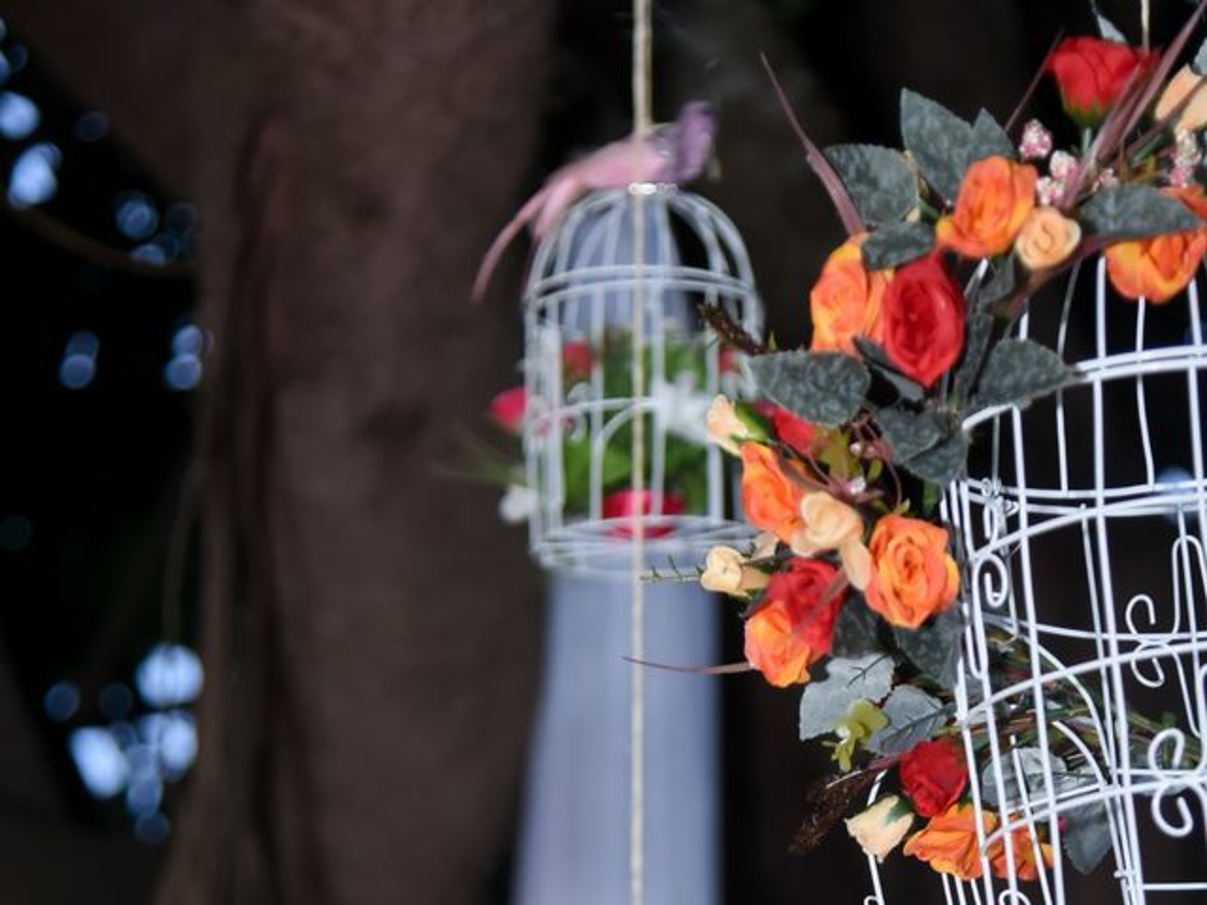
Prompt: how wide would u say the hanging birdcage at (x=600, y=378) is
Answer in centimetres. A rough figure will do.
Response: ~13 centimetres.

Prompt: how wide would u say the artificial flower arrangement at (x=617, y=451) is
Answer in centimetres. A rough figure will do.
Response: ~16 centimetres.

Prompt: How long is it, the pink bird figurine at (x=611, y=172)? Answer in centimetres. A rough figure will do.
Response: ~16 centimetres.

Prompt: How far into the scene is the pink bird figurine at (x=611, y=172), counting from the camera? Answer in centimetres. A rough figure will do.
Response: ~163 centimetres.

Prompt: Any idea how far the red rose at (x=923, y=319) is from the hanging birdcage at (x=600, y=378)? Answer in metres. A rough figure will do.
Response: ~0.62 metres.

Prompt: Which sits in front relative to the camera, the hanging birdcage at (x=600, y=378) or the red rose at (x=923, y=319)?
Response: The red rose.

